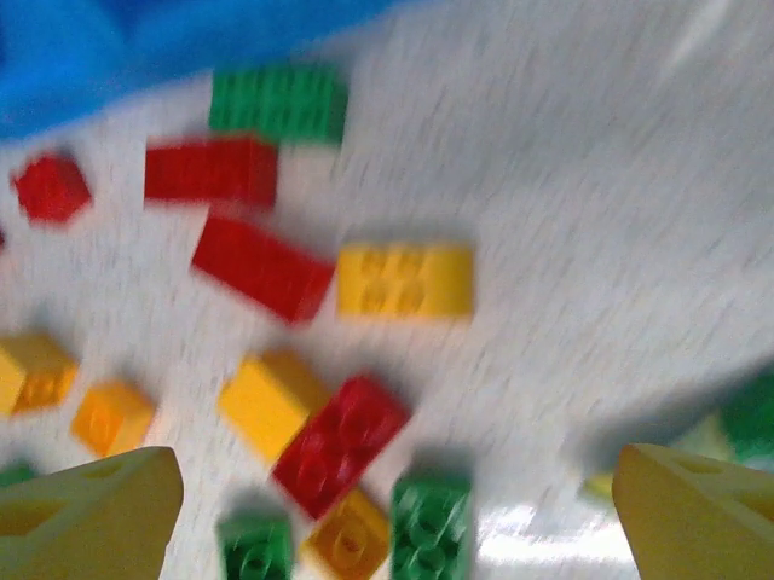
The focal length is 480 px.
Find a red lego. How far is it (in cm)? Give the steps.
Pixel: (321, 465)
Edge pixels: (292, 496), (387, 393)
Size in pixels = √((387 − 292)² + (496 − 393)²) = 140 px
True size ≈ 6.5 cm
Depth = focal length × true size / size in pixels = 480 × 6.5 / 140 = 22.3 cm
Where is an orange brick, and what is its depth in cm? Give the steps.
Pixel: (114, 416)
Edge pixels: (81, 403), (144, 435)
Size in pixels = √((144 − 81)² + (435 − 403)²) = 71 px
True size ≈ 3.7 cm
Depth = focal length × true size / size in pixels = 480 × 3.7 / 71 = 25.0 cm
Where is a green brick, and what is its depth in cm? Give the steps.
Pixel: (431, 506)
Edge pixels: (392, 528), (468, 528)
Size in pixels = 468 − 392 = 76 px
True size ≈ 3.2 cm
Depth = focal length × true size / size in pixels = 480 × 3.2 / 76 = 20.2 cm
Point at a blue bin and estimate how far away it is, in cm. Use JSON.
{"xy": [74, 54], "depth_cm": 20.6}
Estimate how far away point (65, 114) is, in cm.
24.6
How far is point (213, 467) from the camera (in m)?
0.253
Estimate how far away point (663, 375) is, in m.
0.185
